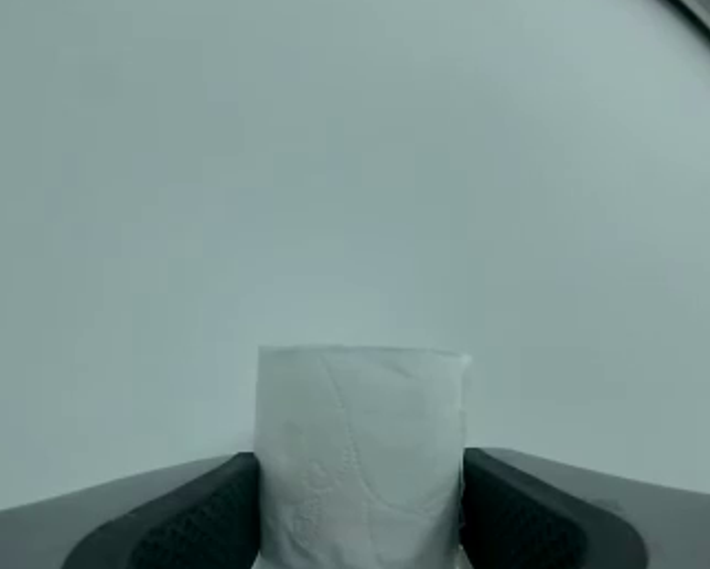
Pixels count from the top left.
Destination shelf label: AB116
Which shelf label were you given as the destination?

Shelf label AB116

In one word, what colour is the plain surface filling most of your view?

Grey

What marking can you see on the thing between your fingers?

It has faint embossed curving lines on it.

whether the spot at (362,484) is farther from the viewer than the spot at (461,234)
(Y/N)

N.

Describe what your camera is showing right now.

A white paper roll with an embossed pattern is held between two dark gripper fingers in front of a plain pale surface.

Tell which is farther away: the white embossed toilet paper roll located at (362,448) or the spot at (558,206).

The spot at (558,206) is further away.

